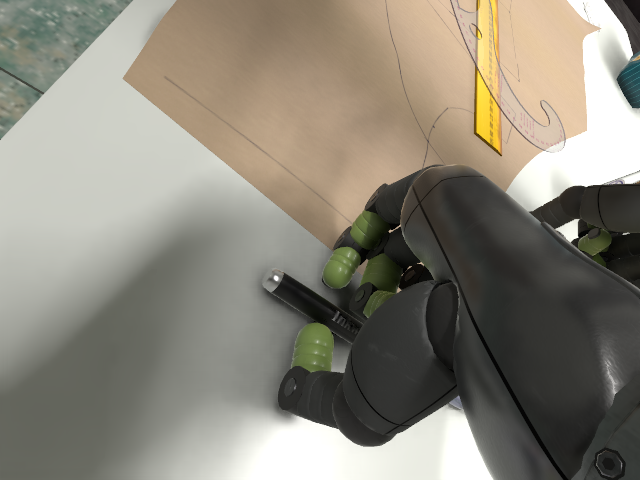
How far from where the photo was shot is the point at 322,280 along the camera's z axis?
192 mm

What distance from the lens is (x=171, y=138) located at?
17.2 centimetres

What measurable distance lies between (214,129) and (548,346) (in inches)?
6.32

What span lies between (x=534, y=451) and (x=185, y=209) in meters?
0.142

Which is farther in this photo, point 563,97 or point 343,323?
point 563,97

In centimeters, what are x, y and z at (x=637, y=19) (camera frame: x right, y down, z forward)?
(119.9, -83.3, 152.8)

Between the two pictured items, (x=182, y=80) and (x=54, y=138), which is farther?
(x=182, y=80)

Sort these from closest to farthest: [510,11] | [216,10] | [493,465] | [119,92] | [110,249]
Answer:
[493,465] → [110,249] → [119,92] → [216,10] → [510,11]

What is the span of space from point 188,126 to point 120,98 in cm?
2.8

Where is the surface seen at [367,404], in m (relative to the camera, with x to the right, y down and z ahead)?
(0.013, 0.045, 0.111)

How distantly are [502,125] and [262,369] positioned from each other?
31.4 cm

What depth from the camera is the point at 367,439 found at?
119mm

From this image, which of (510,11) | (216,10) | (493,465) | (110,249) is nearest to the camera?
(493,465)

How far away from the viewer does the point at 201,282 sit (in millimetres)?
159

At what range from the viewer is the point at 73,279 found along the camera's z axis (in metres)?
0.135

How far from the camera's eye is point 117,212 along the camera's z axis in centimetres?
15.0

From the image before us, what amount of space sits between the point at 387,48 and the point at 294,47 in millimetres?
90

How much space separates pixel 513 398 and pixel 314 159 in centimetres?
16.2

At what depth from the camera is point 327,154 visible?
21.8 cm

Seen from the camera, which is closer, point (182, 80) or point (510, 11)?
point (182, 80)

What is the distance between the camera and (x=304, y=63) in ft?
0.762

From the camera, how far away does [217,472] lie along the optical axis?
14.0cm

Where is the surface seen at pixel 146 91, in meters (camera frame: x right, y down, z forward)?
(-0.074, -0.063, 0.172)
